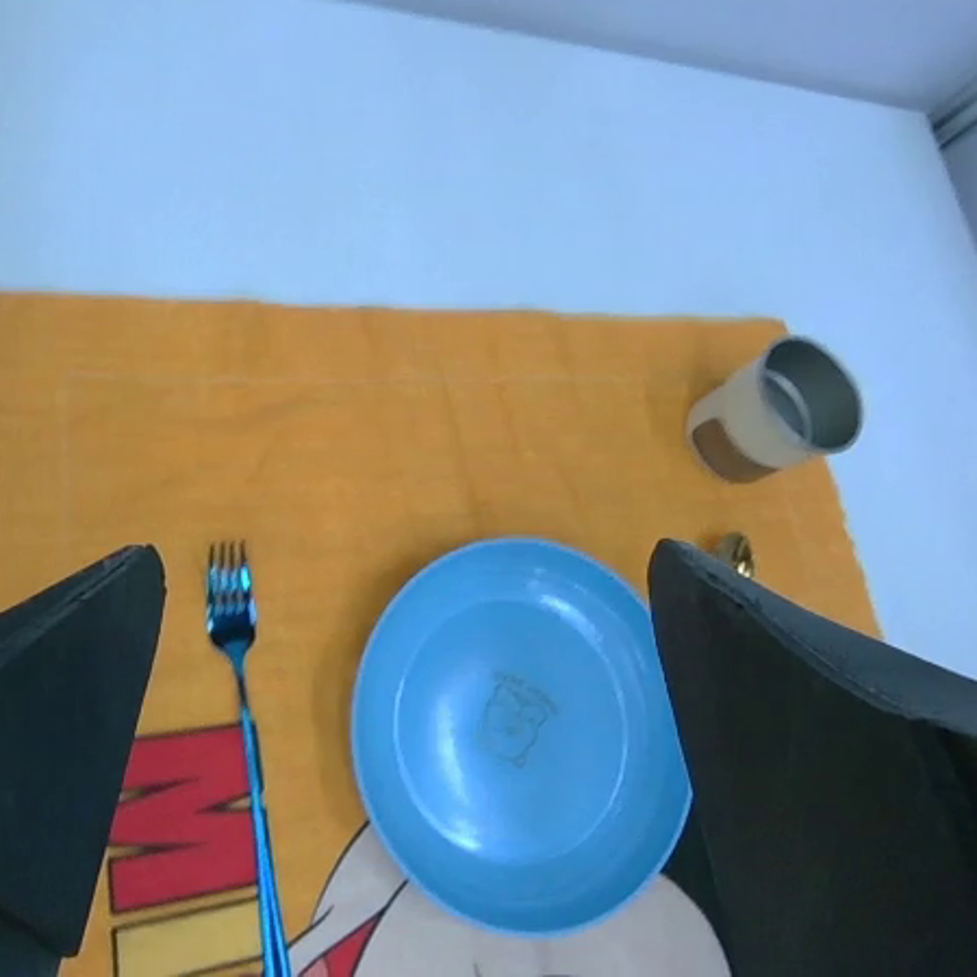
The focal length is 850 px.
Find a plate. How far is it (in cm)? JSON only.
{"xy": [519, 765], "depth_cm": 45.4}
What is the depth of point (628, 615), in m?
0.484
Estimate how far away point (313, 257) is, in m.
0.525
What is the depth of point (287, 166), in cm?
54.2
